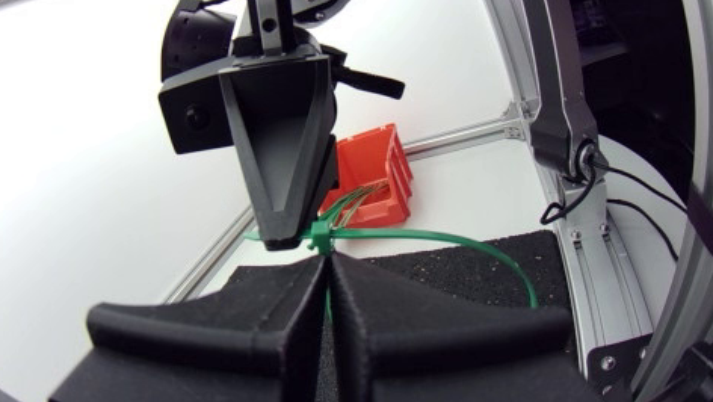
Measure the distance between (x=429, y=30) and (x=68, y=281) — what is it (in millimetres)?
896

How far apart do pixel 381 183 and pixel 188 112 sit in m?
0.60

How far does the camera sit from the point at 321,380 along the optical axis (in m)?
0.37

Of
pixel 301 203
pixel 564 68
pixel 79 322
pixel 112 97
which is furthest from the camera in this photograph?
pixel 112 97

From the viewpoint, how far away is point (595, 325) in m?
0.26

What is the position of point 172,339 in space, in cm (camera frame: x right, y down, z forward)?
(-2.2, 1.8, 3.5)

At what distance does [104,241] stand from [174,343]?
68.1 centimetres

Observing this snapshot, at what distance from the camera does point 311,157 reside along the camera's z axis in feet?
0.39

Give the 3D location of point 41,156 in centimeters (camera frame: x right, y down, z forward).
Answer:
(-56.3, -6.3, 41.8)

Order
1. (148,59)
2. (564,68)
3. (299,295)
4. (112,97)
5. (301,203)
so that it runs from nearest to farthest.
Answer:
(299,295) < (301,203) < (564,68) < (112,97) < (148,59)

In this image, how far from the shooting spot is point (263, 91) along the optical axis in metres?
0.13

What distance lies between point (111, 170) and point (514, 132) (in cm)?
86.8

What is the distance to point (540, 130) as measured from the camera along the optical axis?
364mm

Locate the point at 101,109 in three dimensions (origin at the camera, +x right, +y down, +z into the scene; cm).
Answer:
(-52.4, -17.8, 54.6)

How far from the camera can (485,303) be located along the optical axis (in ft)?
1.25

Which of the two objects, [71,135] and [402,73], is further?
[402,73]

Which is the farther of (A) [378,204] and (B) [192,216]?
(B) [192,216]

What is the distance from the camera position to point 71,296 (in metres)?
0.44

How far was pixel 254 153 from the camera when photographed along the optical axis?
0.12 m

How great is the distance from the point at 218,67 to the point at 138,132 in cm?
61.8

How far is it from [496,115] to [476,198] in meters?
0.27

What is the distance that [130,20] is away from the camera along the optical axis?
60.7 centimetres

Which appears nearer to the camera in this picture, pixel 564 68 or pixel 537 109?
pixel 564 68
